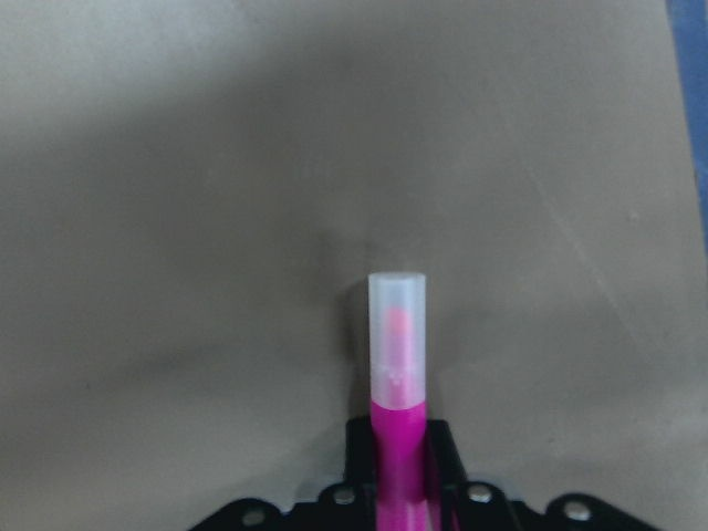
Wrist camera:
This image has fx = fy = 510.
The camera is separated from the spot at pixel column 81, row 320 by 15 cm.
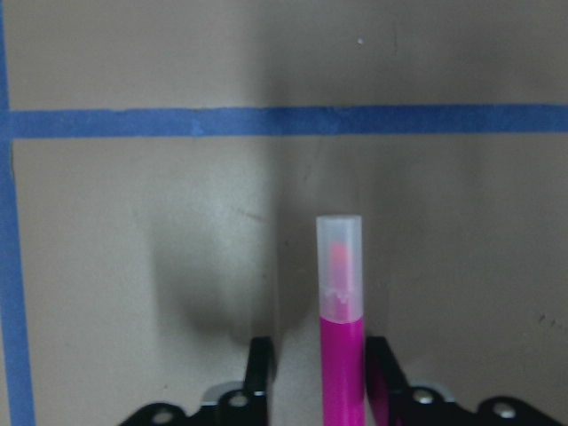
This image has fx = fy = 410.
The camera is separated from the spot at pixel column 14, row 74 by 14 cm.
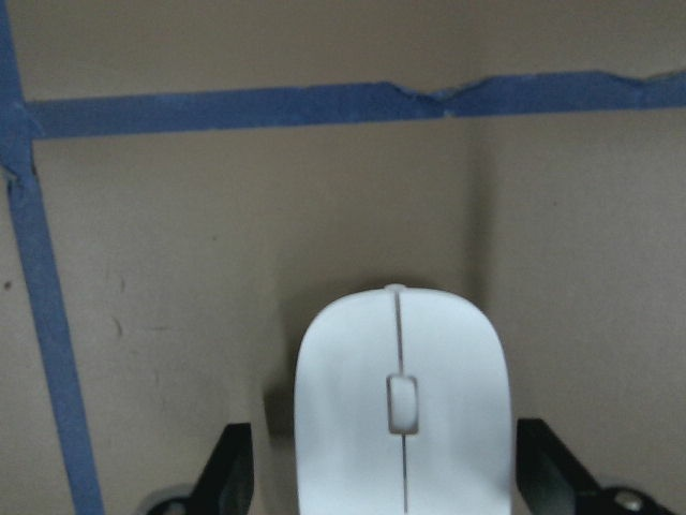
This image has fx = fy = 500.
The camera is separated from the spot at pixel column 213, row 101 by 13 cm.
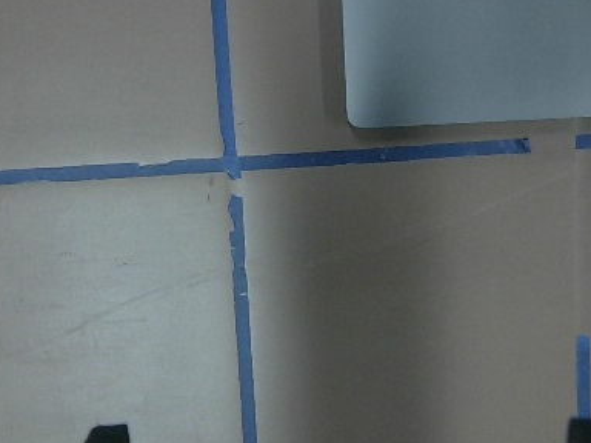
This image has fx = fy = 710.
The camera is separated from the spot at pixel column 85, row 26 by 47 cm.
